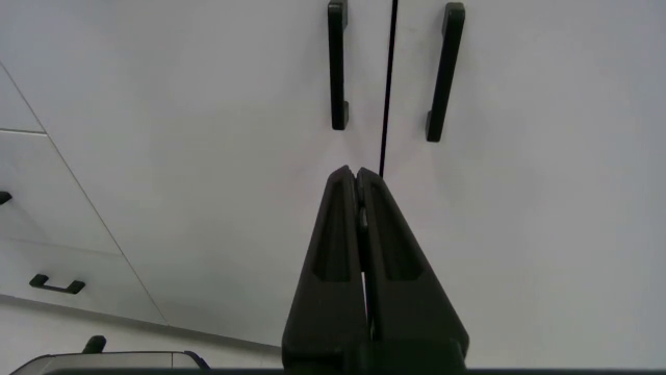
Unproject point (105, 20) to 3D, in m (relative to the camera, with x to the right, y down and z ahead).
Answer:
(-0.199, -0.149, 0.296)

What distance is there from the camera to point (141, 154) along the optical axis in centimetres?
39.1

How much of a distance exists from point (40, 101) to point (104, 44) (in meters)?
0.125

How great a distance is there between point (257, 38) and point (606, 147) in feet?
1.023

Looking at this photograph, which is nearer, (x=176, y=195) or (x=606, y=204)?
(x=606, y=204)

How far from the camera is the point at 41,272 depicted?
628 millimetres

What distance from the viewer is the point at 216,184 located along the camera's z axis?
1.331ft

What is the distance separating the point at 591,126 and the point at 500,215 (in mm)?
115

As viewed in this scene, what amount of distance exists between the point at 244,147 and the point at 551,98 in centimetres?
28.7

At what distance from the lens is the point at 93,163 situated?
1.352 ft

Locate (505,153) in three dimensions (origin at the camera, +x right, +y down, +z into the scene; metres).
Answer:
(0.157, -0.032, 0.304)

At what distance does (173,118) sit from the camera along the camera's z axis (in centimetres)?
35.3

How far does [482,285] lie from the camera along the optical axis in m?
0.427

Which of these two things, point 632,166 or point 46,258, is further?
point 46,258

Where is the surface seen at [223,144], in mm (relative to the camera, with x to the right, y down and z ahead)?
(-116, -48, 366)

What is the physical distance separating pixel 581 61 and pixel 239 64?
0.274 metres

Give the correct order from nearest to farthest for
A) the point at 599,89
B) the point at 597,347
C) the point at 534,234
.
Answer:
the point at 599,89
the point at 534,234
the point at 597,347

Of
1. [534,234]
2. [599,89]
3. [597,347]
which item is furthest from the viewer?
[597,347]

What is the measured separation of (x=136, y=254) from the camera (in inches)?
20.79

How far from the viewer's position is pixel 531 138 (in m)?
0.290

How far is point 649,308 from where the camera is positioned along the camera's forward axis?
15.98 inches

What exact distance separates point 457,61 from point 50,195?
0.540m

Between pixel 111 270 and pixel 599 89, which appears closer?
pixel 599 89
